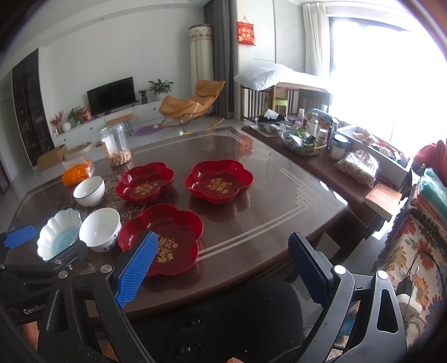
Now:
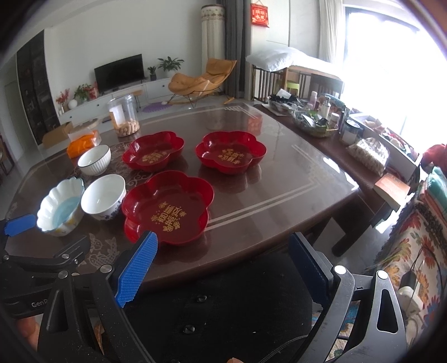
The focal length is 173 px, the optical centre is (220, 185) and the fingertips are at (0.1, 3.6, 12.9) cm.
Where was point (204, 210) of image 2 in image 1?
[194, 242]
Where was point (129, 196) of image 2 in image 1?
[124, 229]
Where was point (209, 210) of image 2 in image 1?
[201, 240]
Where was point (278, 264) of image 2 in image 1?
[266, 288]
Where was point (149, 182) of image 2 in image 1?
[142, 215]
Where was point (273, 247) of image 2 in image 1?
[262, 272]
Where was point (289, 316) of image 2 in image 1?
[277, 336]
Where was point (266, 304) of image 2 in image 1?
[255, 326]
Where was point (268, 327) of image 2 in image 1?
[255, 349]
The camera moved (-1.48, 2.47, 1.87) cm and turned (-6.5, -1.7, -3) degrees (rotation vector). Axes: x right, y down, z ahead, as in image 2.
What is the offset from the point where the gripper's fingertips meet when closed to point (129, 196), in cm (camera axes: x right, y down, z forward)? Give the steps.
In image 1: (124, 229)
Lens distortion: too large to triangulate
Estimated depth: about 31.4 cm
Right of the camera: about -18.5 cm
Down from the camera: about 2.3 cm
Offset = (right, down, depth) - fingertips = (-18.5, 2.3, 31.4) - (0.1, 3.6, 12.9) = (-18.6, -1.3, 18.5) cm
Would closing now pinch that exact spot? no
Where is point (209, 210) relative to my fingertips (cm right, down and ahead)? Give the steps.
In image 1: (201, 240)
Lens distortion: small
Without the rotation = (201, 240) rotated by (6.5, 1.7, 3) degrees = (204, 218)
Shift in y = 218 - 210 = 8 px, too small to triangulate
Estimated depth: about 33.7 cm
Right of the camera = (x - centre x) * depth / focal length = (209 - 220) * 33.7 / 173 = -2.1 cm
Down from the camera = (y - centre y) * depth / focal length = (210 - 185) * 33.7 / 173 = 4.9 cm
Offset = (right, down, depth) - fingertips = (-2.1, 4.9, 33.7) - (0.1, 3.6, 12.9) = (-2.2, 1.3, 20.8) cm
Would closing now pinch that exact spot? no
